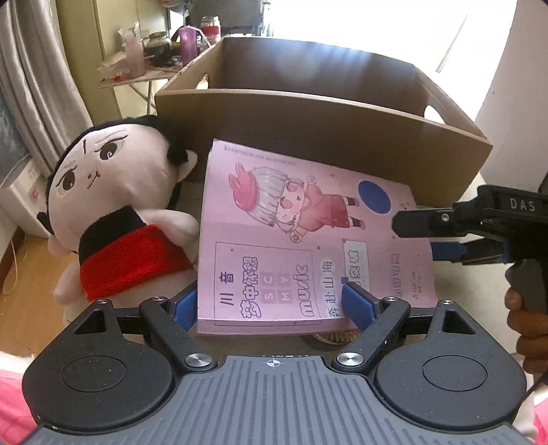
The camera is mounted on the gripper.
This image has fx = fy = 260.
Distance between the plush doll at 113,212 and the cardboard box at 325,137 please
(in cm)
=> 17.2
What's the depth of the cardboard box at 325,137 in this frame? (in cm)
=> 20.6
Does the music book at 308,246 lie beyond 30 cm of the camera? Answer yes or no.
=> No.
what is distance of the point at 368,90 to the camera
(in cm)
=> 37.4
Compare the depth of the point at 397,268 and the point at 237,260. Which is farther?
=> point at 397,268
